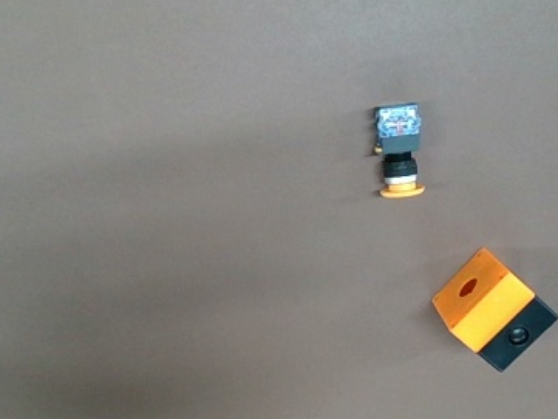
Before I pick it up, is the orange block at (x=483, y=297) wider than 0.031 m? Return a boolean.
true

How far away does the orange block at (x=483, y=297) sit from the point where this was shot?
51.4 cm

